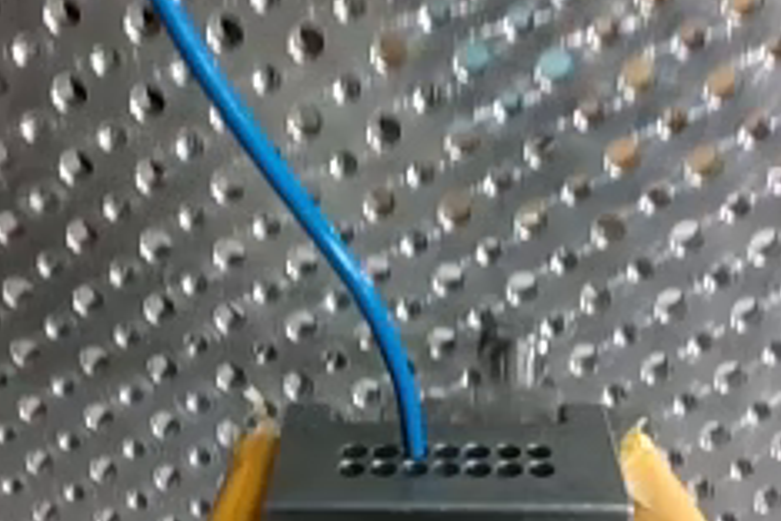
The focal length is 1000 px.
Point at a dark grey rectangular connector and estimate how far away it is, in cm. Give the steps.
Position in the image: (512, 502)
Edges: (272, 485), (622, 485)
Size in the image = 622 - 272 = 350 px
True size: about 4.3 cm
Distance = focal length * true size / size in the image = 1000 * 4.3 / 350 = 12.3 cm
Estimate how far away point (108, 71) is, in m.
0.253
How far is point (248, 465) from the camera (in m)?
0.135
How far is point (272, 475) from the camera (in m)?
0.127
